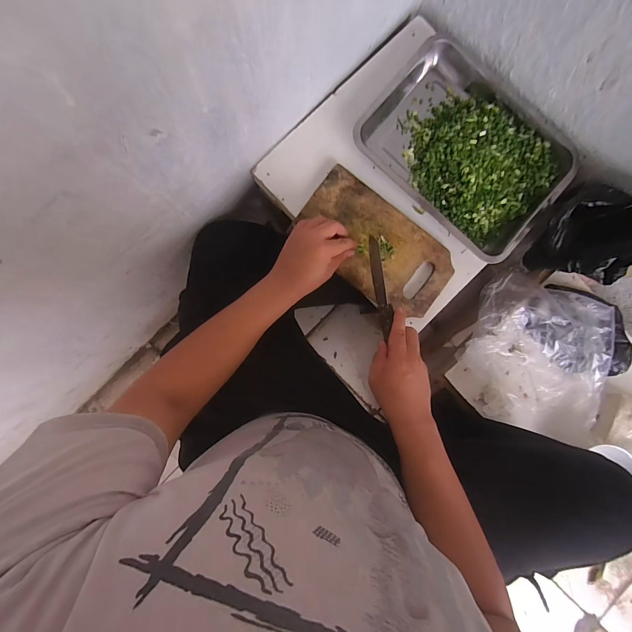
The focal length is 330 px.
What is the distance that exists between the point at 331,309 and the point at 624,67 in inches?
27.03

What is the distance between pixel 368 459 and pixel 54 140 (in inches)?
17.97

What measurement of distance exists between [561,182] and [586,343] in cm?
30.7

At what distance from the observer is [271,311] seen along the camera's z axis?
498mm

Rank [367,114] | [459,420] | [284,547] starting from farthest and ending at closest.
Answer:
[459,420] > [367,114] > [284,547]

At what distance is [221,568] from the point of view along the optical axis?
201 millimetres

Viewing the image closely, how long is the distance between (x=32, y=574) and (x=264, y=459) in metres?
0.17

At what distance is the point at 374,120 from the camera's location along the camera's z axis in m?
0.55

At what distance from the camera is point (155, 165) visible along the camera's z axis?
0.37 m

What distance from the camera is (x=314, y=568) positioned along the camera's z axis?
8.84 inches

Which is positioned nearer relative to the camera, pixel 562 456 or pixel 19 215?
pixel 19 215

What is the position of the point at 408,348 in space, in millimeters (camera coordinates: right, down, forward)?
(136, 48, 476)

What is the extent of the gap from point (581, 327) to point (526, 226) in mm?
235

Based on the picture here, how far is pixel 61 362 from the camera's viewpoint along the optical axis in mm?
569

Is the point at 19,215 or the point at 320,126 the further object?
the point at 320,126

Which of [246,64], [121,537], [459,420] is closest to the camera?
[121,537]

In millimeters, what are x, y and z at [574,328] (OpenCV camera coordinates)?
(497, 24, 627)

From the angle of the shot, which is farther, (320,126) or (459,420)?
(459,420)

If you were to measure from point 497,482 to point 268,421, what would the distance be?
0.51 m

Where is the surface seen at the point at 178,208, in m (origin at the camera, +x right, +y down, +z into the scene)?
(-0.204, -0.159, 0.483)

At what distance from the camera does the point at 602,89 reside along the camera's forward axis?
48.4cm

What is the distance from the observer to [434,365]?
921mm

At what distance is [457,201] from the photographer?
570 millimetres
